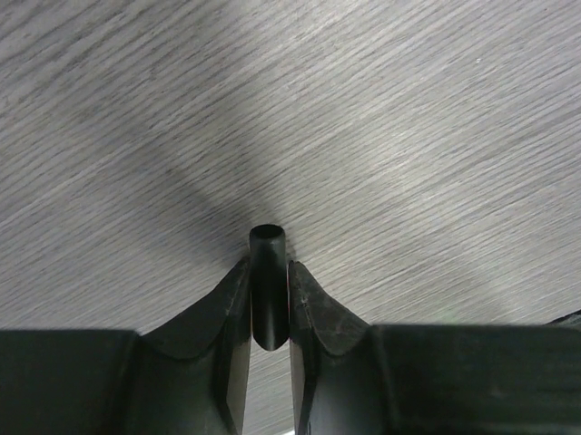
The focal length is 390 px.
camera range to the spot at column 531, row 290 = 211 millimeters
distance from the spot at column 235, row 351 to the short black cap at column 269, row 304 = 29 millimeters
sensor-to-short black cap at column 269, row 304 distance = 122 millimeters
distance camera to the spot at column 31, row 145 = 99 millimeters
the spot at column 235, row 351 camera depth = 95 millimeters
